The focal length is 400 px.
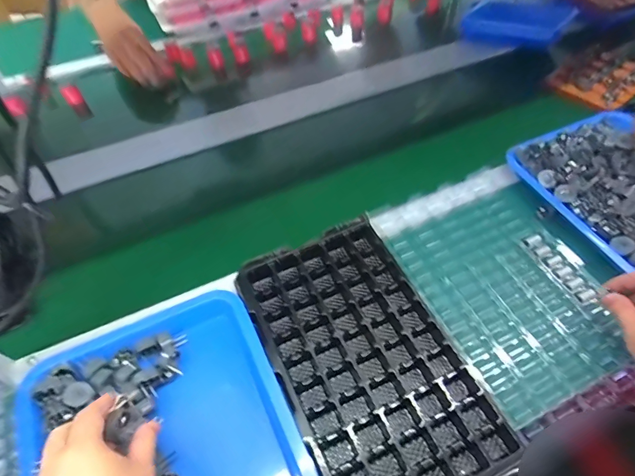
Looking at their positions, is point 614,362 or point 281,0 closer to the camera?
point 614,362

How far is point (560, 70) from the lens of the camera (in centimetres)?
84.0

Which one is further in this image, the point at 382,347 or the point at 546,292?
the point at 546,292

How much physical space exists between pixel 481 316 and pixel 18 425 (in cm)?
54.8

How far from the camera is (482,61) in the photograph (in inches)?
43.12

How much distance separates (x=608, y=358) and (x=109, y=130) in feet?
3.63

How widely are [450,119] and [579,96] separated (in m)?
0.64

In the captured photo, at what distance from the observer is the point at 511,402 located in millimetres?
437

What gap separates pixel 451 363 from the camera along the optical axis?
1.538 feet

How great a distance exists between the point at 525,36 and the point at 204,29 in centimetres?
77.2

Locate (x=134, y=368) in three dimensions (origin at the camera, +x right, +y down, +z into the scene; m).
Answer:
(-0.215, 0.156, 0.465)

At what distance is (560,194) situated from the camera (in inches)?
22.99

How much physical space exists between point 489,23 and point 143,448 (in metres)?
1.11

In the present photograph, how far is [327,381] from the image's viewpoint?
1.459 ft

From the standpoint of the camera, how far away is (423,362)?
45.3 centimetres

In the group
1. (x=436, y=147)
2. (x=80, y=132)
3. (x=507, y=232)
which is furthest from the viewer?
(x=436, y=147)

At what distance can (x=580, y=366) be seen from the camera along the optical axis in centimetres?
45.1

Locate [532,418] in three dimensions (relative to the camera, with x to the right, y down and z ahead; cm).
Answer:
(23.8, 20.0, 42.4)

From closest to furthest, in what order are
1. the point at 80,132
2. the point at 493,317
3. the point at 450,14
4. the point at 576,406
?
the point at 576,406, the point at 493,317, the point at 80,132, the point at 450,14

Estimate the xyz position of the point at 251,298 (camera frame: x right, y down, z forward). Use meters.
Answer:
(-0.083, 0.079, 0.501)

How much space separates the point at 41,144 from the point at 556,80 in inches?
45.86

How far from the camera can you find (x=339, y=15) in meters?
1.02

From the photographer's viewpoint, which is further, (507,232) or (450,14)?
(450,14)
